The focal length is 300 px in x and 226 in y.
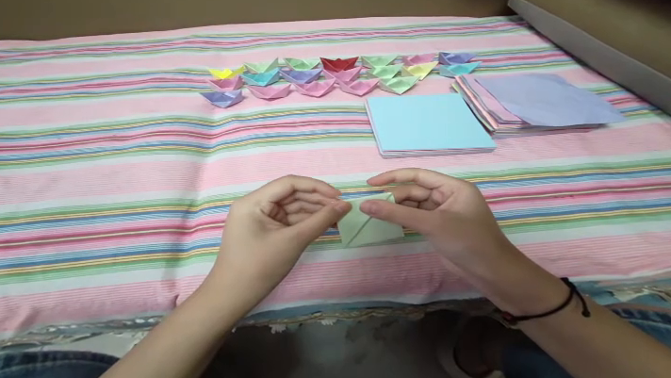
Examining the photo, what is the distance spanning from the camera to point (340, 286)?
32.5 cm

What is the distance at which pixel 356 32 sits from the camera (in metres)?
0.538

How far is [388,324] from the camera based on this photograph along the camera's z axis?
70.6cm

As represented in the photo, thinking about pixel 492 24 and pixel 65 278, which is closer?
pixel 65 278

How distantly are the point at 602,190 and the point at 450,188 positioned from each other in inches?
9.59

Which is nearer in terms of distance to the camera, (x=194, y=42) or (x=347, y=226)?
(x=347, y=226)

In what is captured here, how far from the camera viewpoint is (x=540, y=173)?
36.6 centimetres

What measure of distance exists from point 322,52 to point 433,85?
21.2 cm

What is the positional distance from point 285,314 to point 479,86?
532 millimetres

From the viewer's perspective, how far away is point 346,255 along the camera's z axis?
1.062ft

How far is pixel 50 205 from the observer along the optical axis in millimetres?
332

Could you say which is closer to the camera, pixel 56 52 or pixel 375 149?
pixel 375 149

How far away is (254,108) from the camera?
0.430 metres

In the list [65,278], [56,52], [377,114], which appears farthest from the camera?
[56,52]

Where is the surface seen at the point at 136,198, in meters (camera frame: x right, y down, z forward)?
(-0.228, 0.014, 0.344)

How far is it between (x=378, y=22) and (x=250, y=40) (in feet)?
0.911

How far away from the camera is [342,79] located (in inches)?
17.96

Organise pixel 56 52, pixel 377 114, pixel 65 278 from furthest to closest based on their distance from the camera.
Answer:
pixel 56 52, pixel 377 114, pixel 65 278

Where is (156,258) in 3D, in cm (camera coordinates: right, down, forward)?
(-18.2, 9.0, 32.6)

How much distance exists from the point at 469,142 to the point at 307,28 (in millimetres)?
459

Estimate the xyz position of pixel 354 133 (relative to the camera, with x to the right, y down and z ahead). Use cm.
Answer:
(2.7, -10.5, 41.8)

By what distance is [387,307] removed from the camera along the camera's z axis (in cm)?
51.9

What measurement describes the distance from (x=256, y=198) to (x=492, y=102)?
1.192 feet
